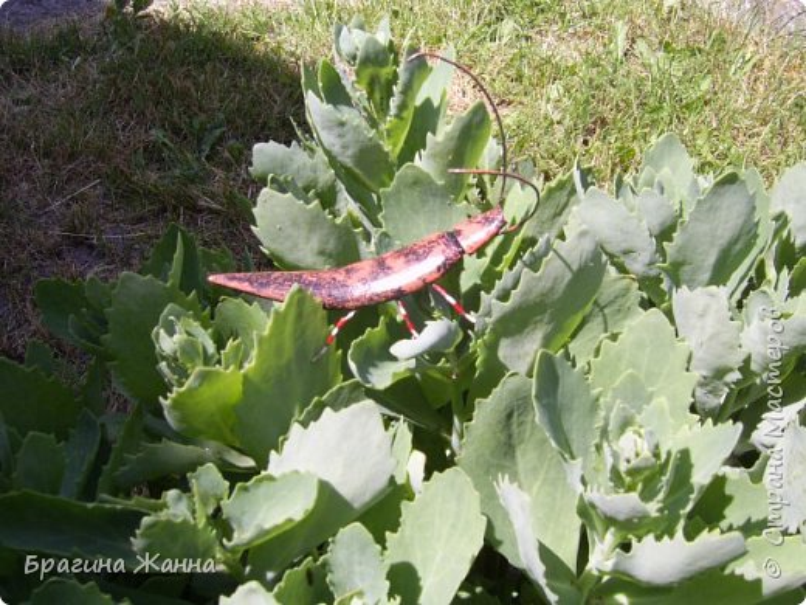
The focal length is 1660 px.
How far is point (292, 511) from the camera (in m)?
0.650
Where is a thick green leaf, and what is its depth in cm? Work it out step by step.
Position in the image: (524, 466)
Edges: (492, 394), (572, 568)
Span in the image = sqrt((572 - 492)^2 + (568 - 394)^2) = 192 px
Physical span ≈ 8.1 cm
Depth = focal length * physical span / span in the image = 1660 * 8.1 / 192 = 70.0 cm
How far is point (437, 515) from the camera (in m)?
0.664
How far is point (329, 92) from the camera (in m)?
0.845
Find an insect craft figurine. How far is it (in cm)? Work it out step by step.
Position in the image: (391, 264)
Edges: (233, 289), (533, 186)
Span in the image = sqrt((533 - 233)^2 + (289 - 186)^2) = 317 px
Physical span ≈ 14.2 cm
Depth = focal length * physical span / span in the image = 1660 * 14.2 / 317 = 74.4 cm
